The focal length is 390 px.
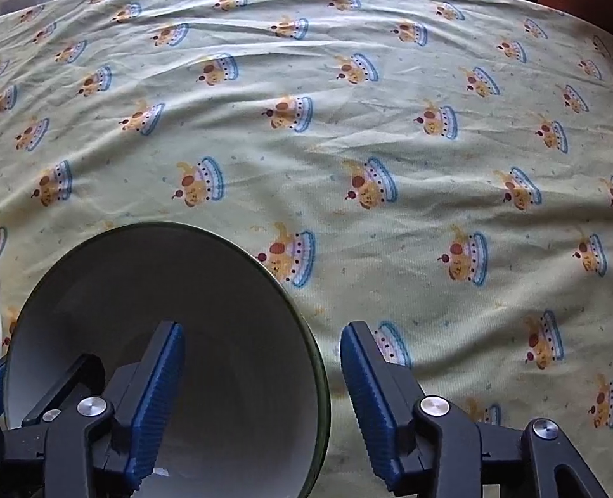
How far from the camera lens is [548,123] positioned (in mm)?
294

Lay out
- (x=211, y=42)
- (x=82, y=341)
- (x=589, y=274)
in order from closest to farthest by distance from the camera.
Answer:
(x=82, y=341) → (x=589, y=274) → (x=211, y=42)

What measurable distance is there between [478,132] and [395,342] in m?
0.181

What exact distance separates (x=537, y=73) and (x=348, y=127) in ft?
0.757

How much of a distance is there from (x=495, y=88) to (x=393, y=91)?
0.104m

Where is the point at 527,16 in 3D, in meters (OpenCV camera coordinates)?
(0.282, -0.277, 0.362)

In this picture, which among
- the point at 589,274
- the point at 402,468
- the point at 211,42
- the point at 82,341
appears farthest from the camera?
the point at 211,42

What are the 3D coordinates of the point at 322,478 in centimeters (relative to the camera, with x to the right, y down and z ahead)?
(1.2, 12.8, 19.1)

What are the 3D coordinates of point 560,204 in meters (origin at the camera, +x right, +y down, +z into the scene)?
(0.199, -0.031, 0.256)

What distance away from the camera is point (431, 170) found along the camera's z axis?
0.875ft

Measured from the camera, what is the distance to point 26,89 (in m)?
0.296

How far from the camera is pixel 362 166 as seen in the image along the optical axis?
266 mm

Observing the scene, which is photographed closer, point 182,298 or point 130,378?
point 130,378

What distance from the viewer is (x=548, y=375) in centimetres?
21.4

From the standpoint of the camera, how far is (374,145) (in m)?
0.272

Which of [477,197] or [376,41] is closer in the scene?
[477,197]

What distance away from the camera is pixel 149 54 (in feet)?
1.026

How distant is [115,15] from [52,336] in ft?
1.253

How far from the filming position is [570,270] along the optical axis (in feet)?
0.784

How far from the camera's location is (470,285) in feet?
0.774

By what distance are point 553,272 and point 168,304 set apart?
0.250 metres

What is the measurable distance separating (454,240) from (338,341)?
102 millimetres

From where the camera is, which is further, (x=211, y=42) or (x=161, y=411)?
(x=211, y=42)
